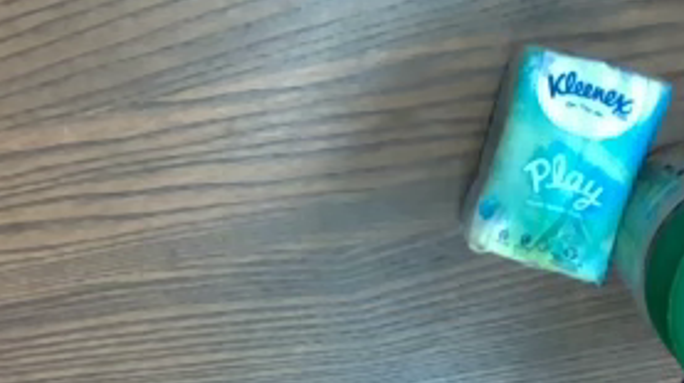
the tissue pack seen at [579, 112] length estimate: 7.3 cm
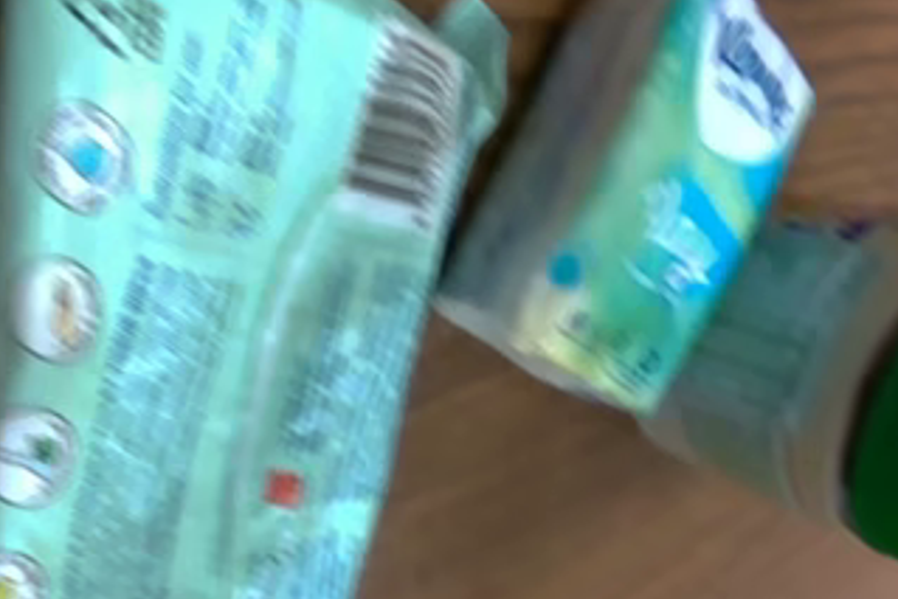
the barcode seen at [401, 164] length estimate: 2.7 cm
